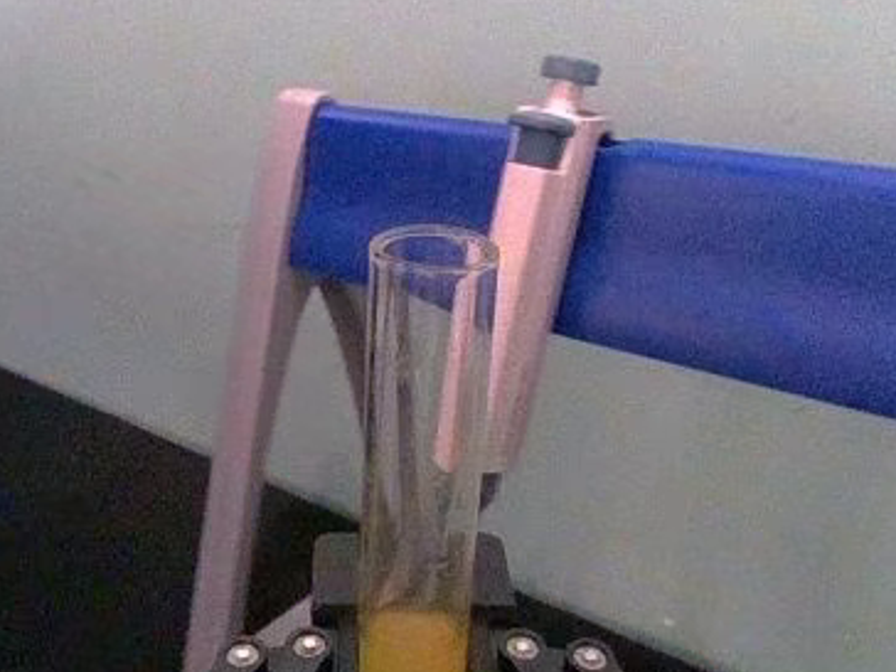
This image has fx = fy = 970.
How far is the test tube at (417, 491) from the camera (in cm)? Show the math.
Actual size ≈ 1.5 cm
Endpoints: (363, 490), (479, 494)
Size in pixels = √((479 - 363)² + (494 - 490)²) = 116 px
Depth = focal length × actual size / size in pixels = 970 × 1.5 / 116 = 12.5 cm
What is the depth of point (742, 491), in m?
0.432
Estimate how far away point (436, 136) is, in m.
0.359
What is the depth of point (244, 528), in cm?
41.0
